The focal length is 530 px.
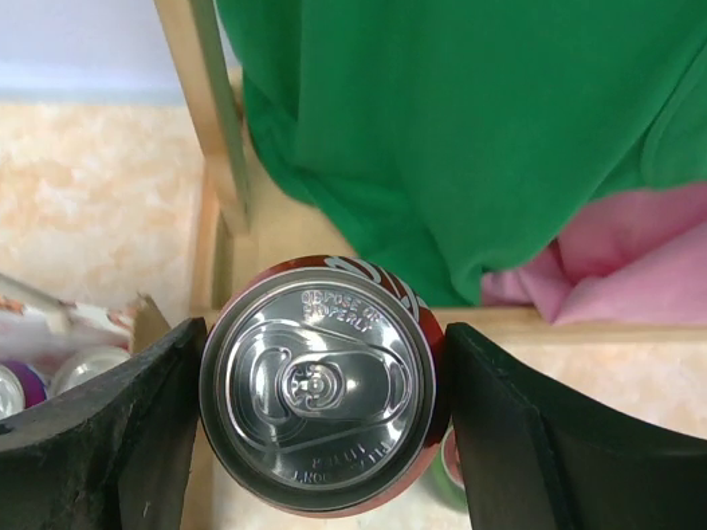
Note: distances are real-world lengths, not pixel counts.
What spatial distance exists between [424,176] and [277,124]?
0.188 metres

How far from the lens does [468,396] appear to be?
5.03 inches

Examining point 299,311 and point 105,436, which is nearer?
point 105,436

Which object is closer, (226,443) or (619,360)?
(226,443)

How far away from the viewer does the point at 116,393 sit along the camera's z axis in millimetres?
91

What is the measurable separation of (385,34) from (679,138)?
0.150 metres

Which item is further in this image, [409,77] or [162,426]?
[409,77]

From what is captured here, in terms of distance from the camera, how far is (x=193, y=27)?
0.242 metres

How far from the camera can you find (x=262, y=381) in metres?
0.116

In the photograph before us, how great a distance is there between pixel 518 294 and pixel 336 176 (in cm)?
17.2

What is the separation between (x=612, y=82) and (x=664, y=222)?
0.182m

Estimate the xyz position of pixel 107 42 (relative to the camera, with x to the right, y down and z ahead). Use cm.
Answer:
(-22.6, -20.5, 47.3)

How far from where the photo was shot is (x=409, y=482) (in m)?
0.118

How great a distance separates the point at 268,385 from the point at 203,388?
0.58 inches

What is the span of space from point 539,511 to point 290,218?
0.385m

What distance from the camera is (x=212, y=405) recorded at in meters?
0.116

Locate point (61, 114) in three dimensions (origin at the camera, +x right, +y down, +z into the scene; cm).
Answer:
(-27.4, -14.1, 48.2)

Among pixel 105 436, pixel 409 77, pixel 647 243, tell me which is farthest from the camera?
pixel 647 243

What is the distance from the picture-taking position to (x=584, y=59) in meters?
0.165

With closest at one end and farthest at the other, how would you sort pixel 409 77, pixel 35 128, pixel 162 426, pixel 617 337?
pixel 162 426, pixel 409 77, pixel 617 337, pixel 35 128

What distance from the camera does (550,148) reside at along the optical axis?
199 millimetres

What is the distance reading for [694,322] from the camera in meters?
0.303

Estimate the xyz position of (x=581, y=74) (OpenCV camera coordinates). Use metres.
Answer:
(0.074, -0.061, 0.169)
